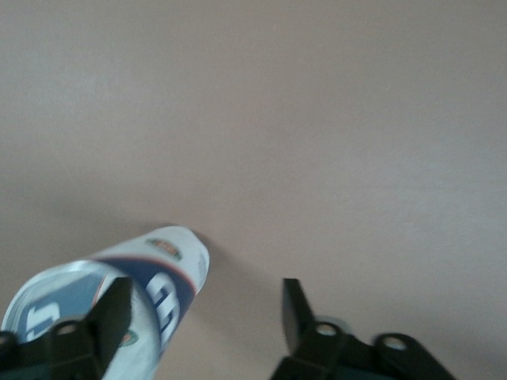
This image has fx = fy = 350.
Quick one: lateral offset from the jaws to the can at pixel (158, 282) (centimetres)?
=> Best guess: 2.9 centimetres left.
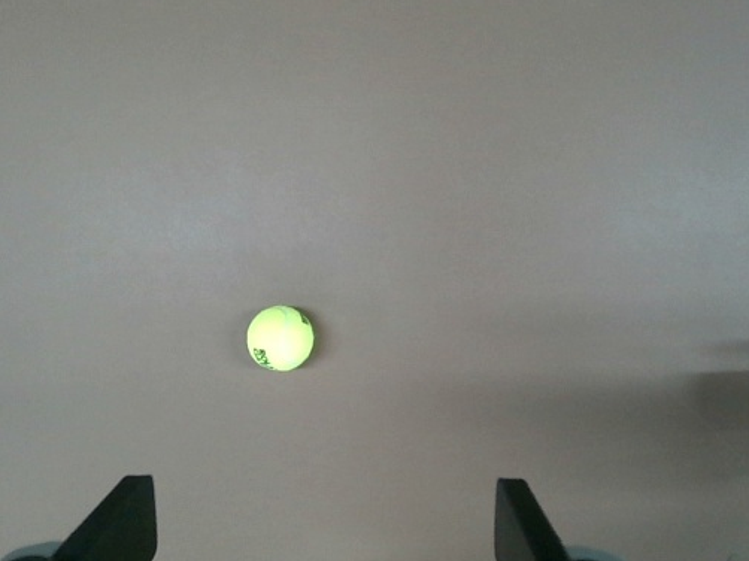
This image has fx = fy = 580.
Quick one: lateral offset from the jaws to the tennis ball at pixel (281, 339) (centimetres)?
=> Best guess: 7.1 centimetres left.
